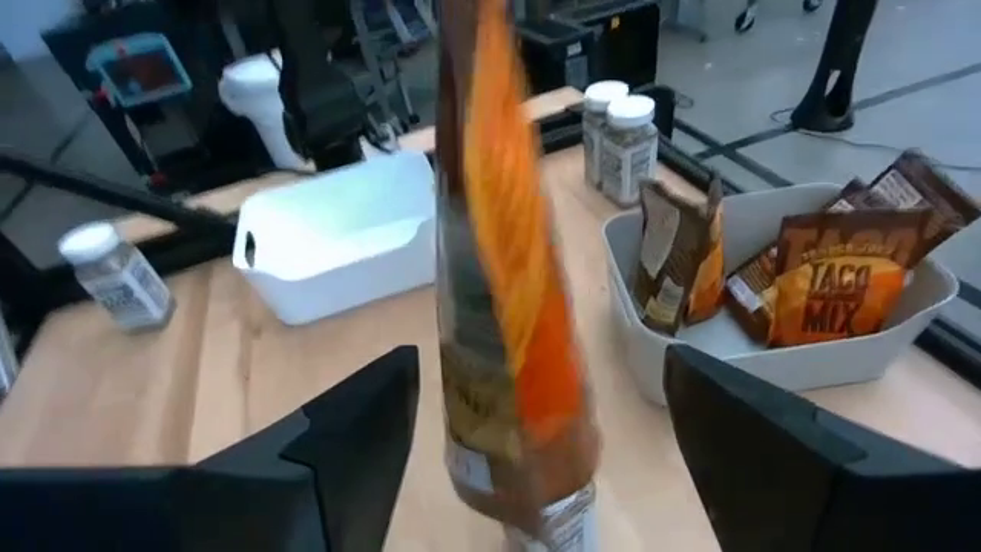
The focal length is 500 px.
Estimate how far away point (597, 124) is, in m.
0.527
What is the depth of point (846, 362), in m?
0.323
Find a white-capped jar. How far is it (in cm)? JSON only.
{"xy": [604, 91], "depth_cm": 51.6}
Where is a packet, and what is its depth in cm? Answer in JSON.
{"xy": [846, 253], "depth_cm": 30.4}
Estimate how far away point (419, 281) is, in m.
0.482
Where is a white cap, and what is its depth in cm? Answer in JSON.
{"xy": [89, 243], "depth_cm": 43.9}
